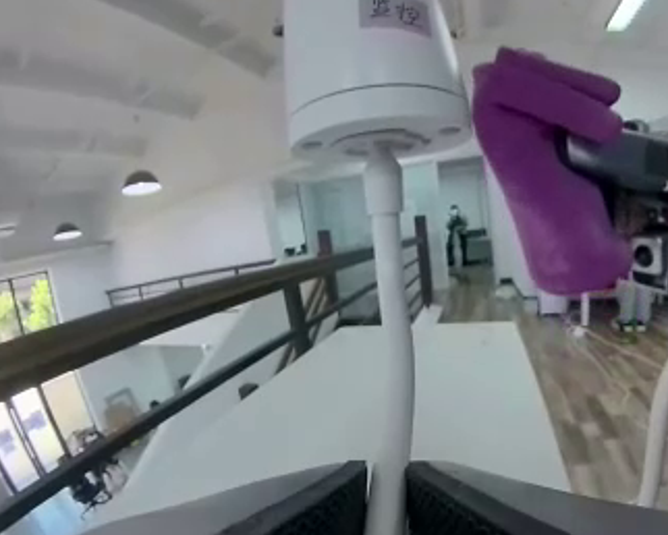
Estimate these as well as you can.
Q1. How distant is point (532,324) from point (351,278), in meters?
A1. About 3.540 m, straight-line.

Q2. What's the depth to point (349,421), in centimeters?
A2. 52.3 cm, roughly.

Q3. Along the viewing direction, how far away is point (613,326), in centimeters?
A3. Its depth is about 238.5 cm.

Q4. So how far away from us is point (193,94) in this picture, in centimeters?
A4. Looks like 488.0 cm.

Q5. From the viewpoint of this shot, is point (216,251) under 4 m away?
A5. nope

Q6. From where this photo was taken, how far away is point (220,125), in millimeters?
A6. Point (220,125) sits about 5457 mm away.

